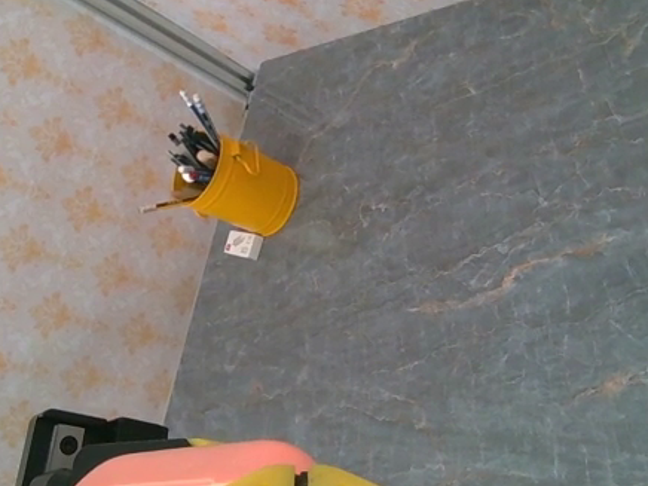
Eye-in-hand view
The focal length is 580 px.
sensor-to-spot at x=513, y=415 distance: 43.4cm
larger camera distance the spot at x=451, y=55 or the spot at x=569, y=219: the spot at x=451, y=55
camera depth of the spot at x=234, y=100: 89.4cm
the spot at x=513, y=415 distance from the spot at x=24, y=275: 58.8cm
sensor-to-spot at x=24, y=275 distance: 70.5cm
